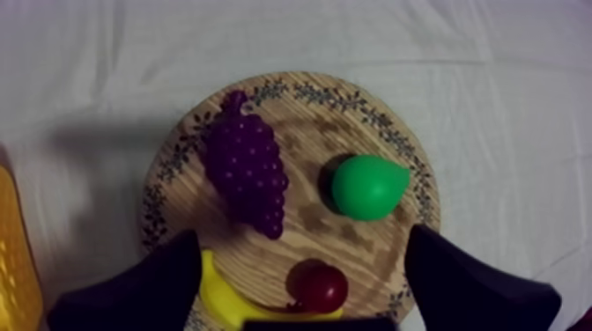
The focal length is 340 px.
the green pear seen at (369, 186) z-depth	30.9cm
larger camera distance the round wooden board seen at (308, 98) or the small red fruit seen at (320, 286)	The round wooden board
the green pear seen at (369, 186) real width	7.0cm
